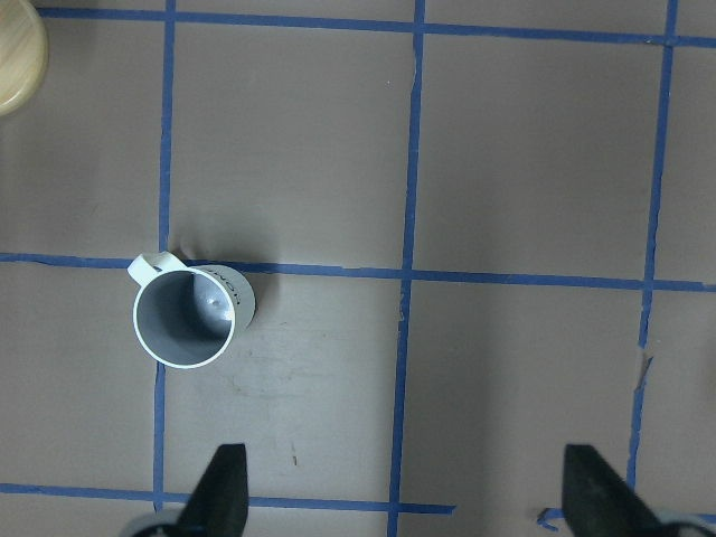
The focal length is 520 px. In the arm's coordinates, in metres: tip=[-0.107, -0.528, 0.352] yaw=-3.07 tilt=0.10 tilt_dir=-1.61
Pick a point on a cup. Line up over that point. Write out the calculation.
Cup: at (191, 317)
Where the gripper would land: (373, 322)
Offset right in the image: about -0.182 m
Offset up in the image: about 0.009 m
Image right, in the arm's axes = (cos(yaw), sin(yaw)) = (cos(-3.07), sin(-3.07)) = (-0.997, -0.072)
Image up, in the arm's axes = (-sin(yaw), cos(yaw)) = (0.072, -0.997)
Move = offset right * image right + offset up * image up = -0.182 * (-0.997, -0.072) + 0.009 * (0.072, -0.997) = (0.182, 0.004) m
Target = tip + move = (-0.107, -0.528) + (0.182, 0.004) = (0.075, -0.524) m
Distance to move = sqrt(0.182^2 + 0.004^2) = 0.182 m
Lined up already (within 0.02 m)? 0.182 >= 0.02, so no
